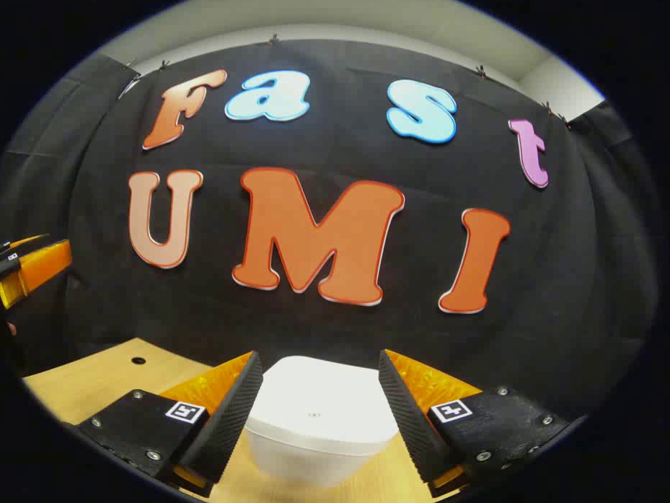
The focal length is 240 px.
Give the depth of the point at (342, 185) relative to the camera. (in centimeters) The distance from the camera to the point at (342, 185) comes out to 48.9 cm.
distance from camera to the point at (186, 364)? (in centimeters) The z-distance from the camera to the point at (186, 364) is 54.5 cm.
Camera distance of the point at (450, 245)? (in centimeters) Measured from the camera, the point at (450, 245) is 50.2 cm away.
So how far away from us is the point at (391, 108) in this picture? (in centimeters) The picture puts the point at (391, 108) at a depth of 48.6 cm.
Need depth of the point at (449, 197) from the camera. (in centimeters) The picture puts the point at (449, 197) at a depth of 49.3 cm.
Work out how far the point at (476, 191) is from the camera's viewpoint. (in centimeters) The distance between the lens and the point at (476, 191) is 49.2 cm.
